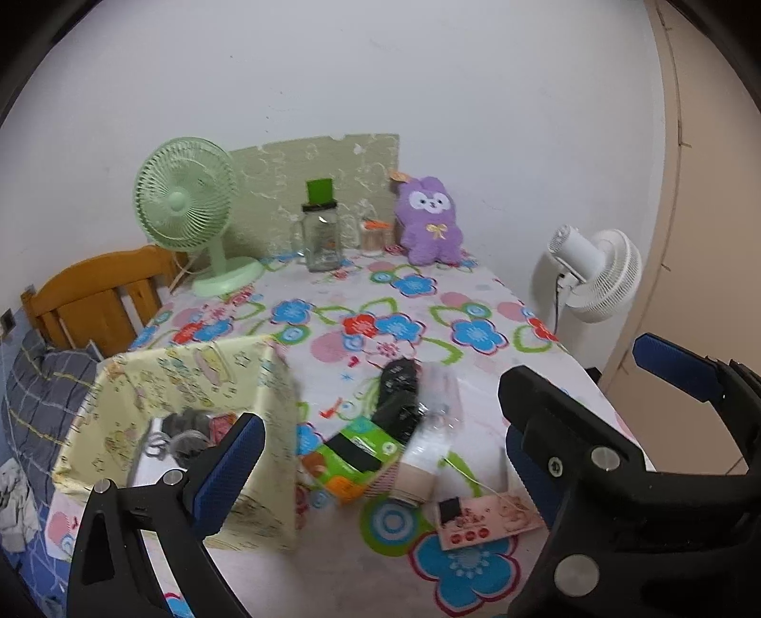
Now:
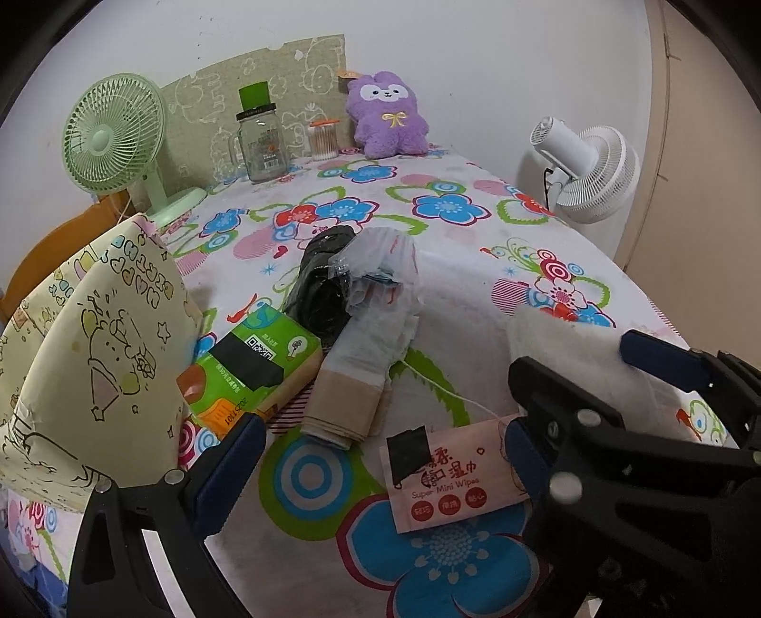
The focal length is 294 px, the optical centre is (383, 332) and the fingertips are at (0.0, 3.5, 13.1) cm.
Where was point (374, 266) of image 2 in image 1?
[438, 405]
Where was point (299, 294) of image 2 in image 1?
[391, 416]
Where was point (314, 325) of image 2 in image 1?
[397, 435]
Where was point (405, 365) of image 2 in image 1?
[447, 461]
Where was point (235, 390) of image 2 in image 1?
[349, 471]
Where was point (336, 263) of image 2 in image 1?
[419, 404]
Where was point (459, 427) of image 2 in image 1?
[476, 498]
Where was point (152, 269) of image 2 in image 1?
[283, 383]
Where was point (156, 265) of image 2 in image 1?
[284, 379]
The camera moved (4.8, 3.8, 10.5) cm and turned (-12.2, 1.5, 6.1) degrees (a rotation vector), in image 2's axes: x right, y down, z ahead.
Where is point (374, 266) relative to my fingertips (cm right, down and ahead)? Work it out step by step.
Match in image 1: (438, 405)
Lens distortion: too large to triangulate
Depth by eye ≈ 14.1 cm
Right of the camera = (x - centre x) · depth / focal length = (374 - 383) · 14.1 / 294 = -0.4 cm
Down from the camera = (y - centre y) · depth / focal length = (266 - 332) · 14.1 / 294 = -3.2 cm
From the fingertips = (right, down, depth) - fingertips = (-0.4, -3.2, 14.1) - (0.0, 3.5, 13.1) = (-0.4, -6.7, 1.0) cm
Between the fingers? no
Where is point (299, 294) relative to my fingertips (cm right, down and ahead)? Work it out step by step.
Match in image 1: (391, 416)
Lens distortion: small
Without the rotation = (391, 416) rotated by (12.2, -1.5, -6.1) degrees = (388, 350)
Disparity in x = 388 - 299 = 89 px
Pixels from centre = 388 - 383 = 5 px
Depth = (focal length · move right - pixels from centre · move ahead) / disparity = (294 · 4.8 - 5 · 10.5) / 89 = (1411.2 - 52.5) / 89 = 1358.7 / 89 = 15.3 cm
Right of the camera ≈ -4.5 cm
Down from the camera ≈ -2.1 cm
From the fingertips = (right, down, depth) - fingertips = (-4.5, -2.1, 15.3) - (0.0, 3.5, 13.1) = (-4.5, -5.6, 2.2) cm
Between the fingers? no
